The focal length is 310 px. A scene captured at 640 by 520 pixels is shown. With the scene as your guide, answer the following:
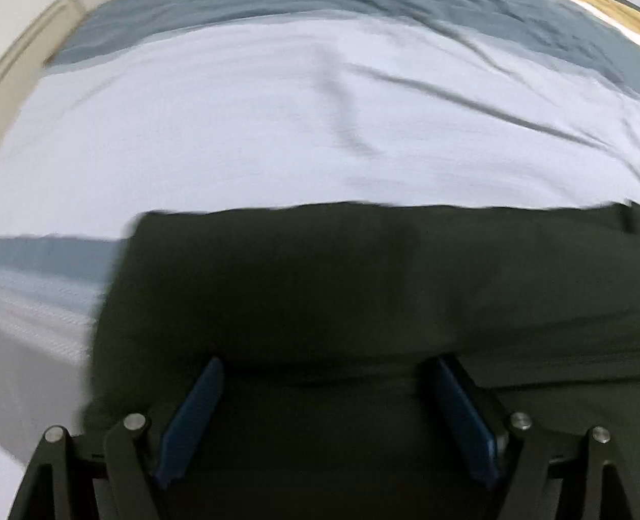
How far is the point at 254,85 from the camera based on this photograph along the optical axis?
0.813 feet

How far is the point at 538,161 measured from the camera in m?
0.197

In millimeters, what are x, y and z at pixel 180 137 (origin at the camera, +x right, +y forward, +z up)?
(-121, 238, 107)

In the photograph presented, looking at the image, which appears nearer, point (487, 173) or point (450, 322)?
point (450, 322)

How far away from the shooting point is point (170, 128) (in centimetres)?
24.3

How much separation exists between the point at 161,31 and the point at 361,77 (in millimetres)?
327

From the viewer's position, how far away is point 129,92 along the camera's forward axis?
0.272 m

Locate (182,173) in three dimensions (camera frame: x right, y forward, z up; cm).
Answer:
(-10.9, 22.5, 6.9)

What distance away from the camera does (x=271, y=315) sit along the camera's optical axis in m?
0.125

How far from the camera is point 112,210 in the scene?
0.729 ft

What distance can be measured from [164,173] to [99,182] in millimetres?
81

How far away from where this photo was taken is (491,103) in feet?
0.718

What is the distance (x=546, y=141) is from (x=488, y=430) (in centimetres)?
25.3

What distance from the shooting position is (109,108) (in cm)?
26.8

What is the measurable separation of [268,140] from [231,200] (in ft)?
0.185

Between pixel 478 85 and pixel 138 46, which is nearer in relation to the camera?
pixel 478 85

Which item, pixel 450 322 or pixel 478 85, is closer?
pixel 450 322
